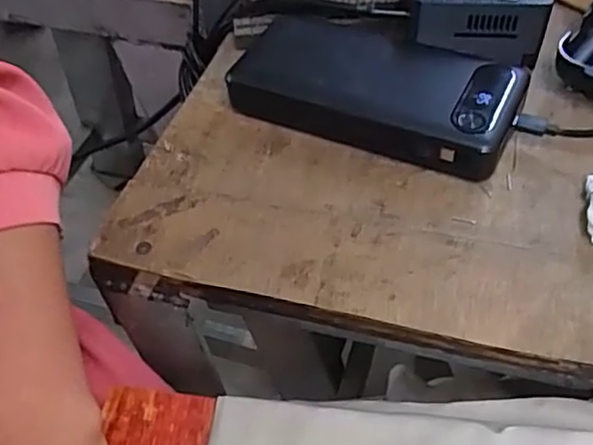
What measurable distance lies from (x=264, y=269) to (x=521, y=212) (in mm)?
128

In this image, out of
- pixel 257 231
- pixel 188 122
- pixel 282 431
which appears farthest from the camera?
pixel 188 122

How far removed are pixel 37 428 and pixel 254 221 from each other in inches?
5.28

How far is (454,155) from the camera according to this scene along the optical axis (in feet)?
1.019

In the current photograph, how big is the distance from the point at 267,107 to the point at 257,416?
0.167 m

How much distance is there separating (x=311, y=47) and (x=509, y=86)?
0.117 m

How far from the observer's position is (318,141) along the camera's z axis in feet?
1.140

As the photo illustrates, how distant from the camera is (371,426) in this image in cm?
27.4

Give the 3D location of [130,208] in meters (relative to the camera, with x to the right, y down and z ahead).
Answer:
(-0.084, -0.007, 0.327)

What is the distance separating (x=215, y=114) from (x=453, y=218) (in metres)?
0.154

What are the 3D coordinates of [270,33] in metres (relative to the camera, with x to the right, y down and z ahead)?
(-0.015, -0.117, 0.396)

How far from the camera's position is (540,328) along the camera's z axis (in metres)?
0.258

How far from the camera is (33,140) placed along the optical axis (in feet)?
0.956

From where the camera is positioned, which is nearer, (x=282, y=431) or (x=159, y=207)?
(x=282, y=431)

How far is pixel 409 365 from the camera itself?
0.442 meters

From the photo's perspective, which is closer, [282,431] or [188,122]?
[282,431]

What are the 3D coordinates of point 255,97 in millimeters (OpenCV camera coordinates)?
(-22, -69, 353)

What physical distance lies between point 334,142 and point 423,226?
0.075 meters

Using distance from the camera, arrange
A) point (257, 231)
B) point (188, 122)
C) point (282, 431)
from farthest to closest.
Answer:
point (188, 122) > point (257, 231) > point (282, 431)

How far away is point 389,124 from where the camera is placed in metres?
0.318

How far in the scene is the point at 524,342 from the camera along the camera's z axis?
25.5 cm

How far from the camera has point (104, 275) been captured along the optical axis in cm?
32.1

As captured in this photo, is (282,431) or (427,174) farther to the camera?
(427,174)
